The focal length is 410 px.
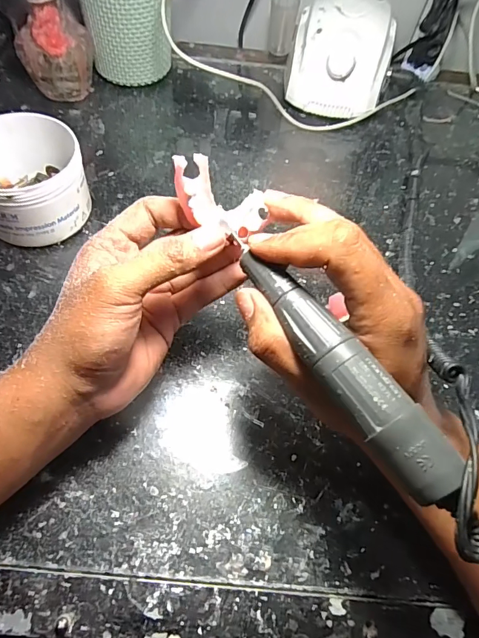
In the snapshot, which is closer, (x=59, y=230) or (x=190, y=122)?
(x=59, y=230)

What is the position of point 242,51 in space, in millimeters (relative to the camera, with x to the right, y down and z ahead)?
(2, -332, 547)

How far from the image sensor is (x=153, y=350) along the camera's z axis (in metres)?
0.252

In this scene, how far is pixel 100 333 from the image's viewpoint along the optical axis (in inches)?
8.00

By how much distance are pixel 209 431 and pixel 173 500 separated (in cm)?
5.1

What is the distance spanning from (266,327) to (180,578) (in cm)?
15.8

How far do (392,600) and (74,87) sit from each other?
1.745 ft

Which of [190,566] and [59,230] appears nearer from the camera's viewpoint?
[190,566]

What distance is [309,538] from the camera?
245 mm

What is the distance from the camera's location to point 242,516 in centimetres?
24.8

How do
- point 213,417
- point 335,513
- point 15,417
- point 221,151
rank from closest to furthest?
point 15,417 → point 335,513 → point 213,417 → point 221,151

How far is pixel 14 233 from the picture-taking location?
0.327 m

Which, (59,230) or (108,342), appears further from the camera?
(59,230)

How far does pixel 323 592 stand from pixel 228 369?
0.505ft

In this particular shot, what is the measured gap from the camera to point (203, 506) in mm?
248

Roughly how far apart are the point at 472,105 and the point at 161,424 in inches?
20.58

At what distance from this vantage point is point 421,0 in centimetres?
53.2

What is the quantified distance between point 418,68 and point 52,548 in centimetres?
62.8

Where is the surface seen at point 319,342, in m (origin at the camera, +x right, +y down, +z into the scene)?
(0.036, 0.011, 0.189)

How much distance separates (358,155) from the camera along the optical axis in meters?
0.457

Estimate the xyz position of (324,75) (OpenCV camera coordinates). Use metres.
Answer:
(0.086, -0.247, 0.450)

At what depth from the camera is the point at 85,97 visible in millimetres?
458

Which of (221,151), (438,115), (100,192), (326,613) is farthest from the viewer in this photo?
(438,115)
